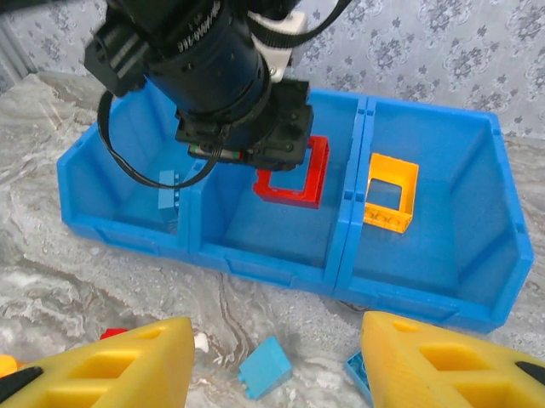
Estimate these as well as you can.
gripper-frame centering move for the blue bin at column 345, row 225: right: 6cm; down: 7cm
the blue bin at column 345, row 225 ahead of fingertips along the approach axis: 19cm
